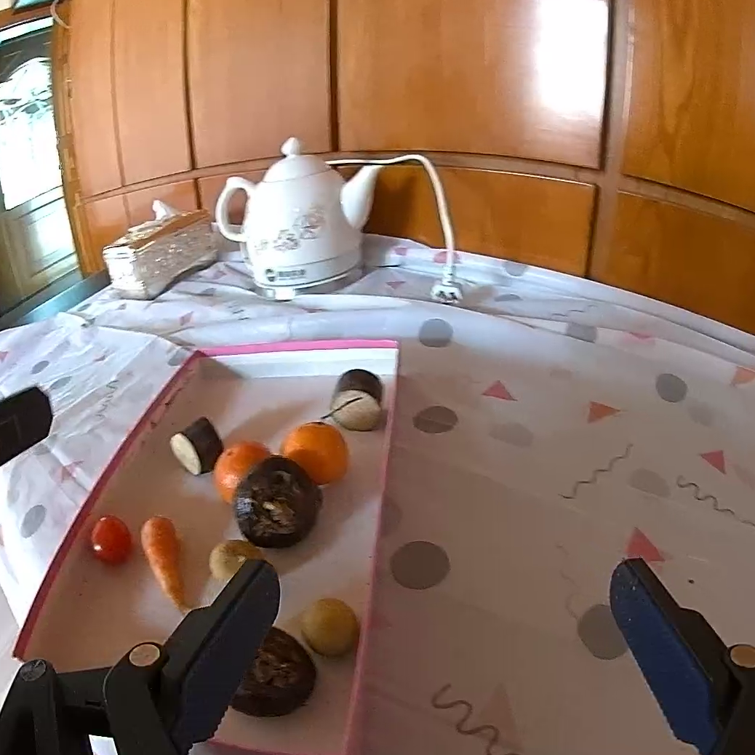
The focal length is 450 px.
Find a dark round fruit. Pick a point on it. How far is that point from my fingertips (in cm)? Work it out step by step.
Where the fingertips would meet: pixel (446, 557), depth ≈ 12.9 cm
Dark round fruit: pixel (277, 498), depth ≈ 21.2 cm
Ahead = object depth − fingertip depth = 21.2 − 12.9 = 8.3 cm
Right of the fingertips ≈ -8.4 cm
Down from the fingertips ≈ -0.4 cm
Distance = √(ahead² + right² + down²) = √(8.3² + (-8.4)² + (-0.4)²) = 11.8 cm
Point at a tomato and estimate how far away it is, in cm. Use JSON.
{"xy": [111, 541], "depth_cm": 19.6}
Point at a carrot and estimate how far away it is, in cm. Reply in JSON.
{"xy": [160, 537], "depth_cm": 20.3}
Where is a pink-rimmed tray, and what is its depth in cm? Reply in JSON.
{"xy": [91, 610], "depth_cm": 17.9}
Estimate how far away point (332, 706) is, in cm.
16.1
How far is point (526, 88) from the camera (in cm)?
38.1
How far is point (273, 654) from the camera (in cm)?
15.4
